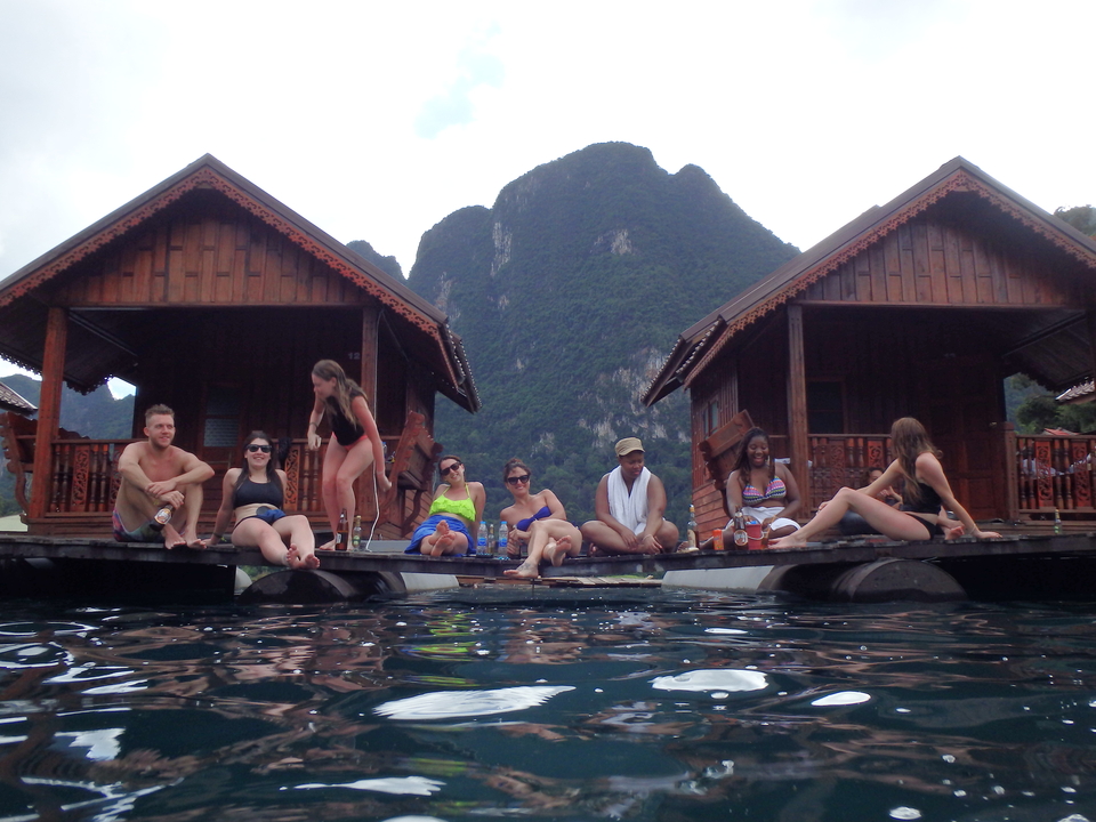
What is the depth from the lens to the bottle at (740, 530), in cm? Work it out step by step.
Edge pixels: (740, 510), (741, 549)
Actual span parallel to the image plane ≈ 26.1 cm
Span in pixels = √((741 - 740)² + (549 - 510)²) = 39 px
Focal length ≈ 890 px
Distance from the camera = focal length × actual span / span in pixels = 890 × 26.1 / 39 = 595.6 cm
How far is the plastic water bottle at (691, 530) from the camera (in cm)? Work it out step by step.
Edge pixels: (691, 503), (692, 550)
Actual span parallel to the image plane ≈ 32.2 cm
Span in pixels = √((692 - 691)² + (550 - 503)²) = 47 px
Distance from the camera = focal length × actual span / span in pixels = 890 × 32.2 / 47 = 609.7 cm
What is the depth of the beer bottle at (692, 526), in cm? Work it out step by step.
Edge pixels: (691, 503), (692, 550)
Actual span parallel to the image plane ≈ 32.2 cm
Span in pixels = √((692 - 691)² + (550 - 503)²) = 47 px
Distance from the camera = focal length × actual span / span in pixels = 890 × 32.2 / 47 = 609.7 cm
